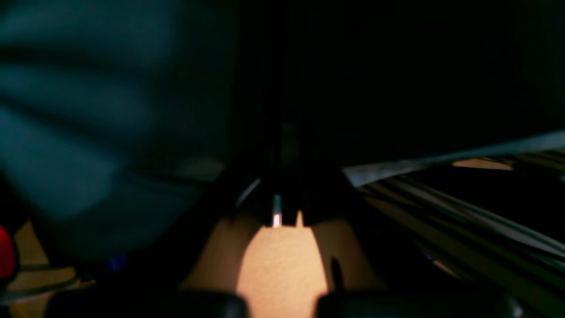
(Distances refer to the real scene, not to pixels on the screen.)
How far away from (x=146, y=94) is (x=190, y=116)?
0.02m

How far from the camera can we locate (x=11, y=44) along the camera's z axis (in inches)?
3.29

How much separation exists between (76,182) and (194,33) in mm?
81

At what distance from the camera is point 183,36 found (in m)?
0.10

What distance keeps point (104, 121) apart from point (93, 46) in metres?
0.03

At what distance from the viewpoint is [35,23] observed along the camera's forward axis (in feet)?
0.28

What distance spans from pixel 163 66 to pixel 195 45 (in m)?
0.02

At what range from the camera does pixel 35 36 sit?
3.35 inches

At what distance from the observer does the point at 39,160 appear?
95 millimetres

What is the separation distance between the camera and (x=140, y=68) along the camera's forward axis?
0.328ft

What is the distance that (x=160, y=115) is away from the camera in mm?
108

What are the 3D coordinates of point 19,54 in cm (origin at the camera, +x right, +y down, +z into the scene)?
(-9.8, -3.9, 8.5)

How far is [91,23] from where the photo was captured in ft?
0.29

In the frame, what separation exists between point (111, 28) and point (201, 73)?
3.6 cm

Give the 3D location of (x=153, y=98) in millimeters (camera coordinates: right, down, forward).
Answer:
(-59, -28, 106)

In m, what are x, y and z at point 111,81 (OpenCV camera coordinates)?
(-0.072, -0.033, 0.098)

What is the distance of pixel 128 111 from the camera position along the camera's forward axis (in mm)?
103
